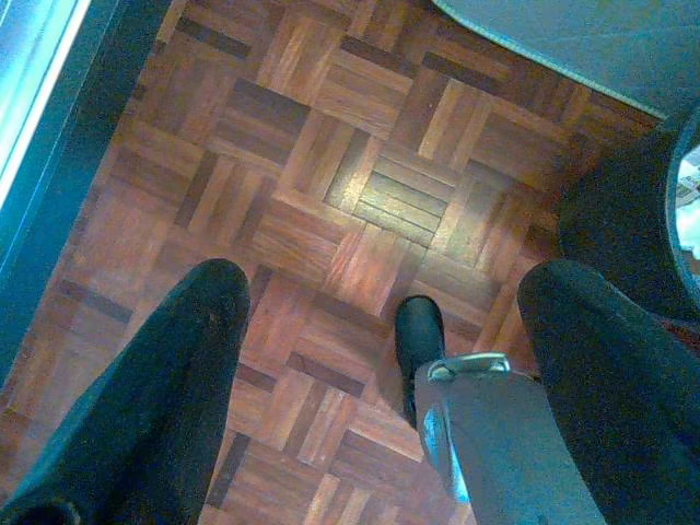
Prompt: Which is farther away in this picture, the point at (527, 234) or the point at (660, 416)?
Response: the point at (527, 234)

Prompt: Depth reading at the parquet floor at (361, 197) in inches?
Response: 26.8 inches

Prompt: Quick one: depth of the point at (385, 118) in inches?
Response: 26.6 inches

